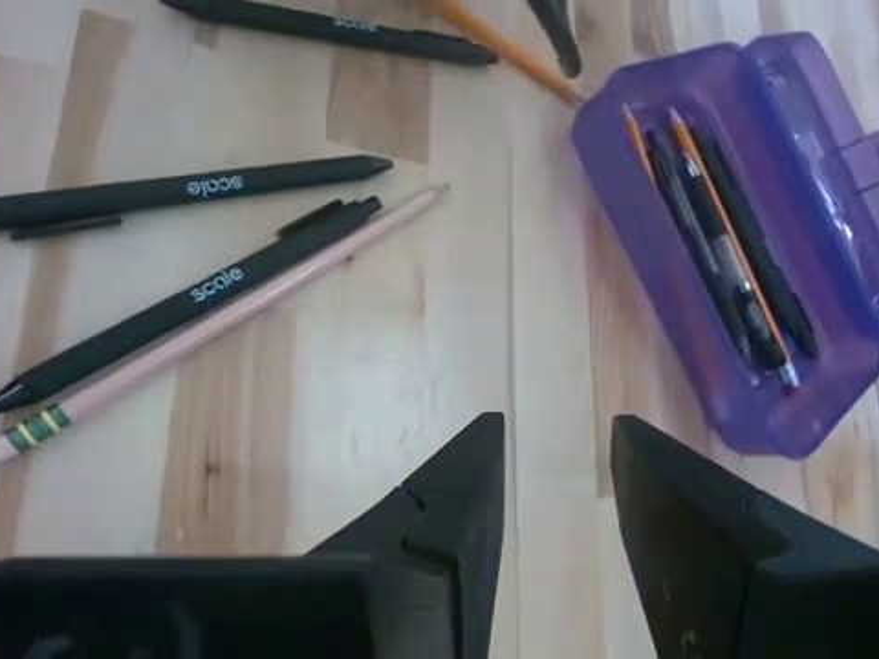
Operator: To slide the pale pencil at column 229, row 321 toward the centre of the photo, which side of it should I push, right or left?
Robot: Left.
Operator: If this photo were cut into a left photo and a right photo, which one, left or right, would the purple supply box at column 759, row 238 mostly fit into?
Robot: Right.
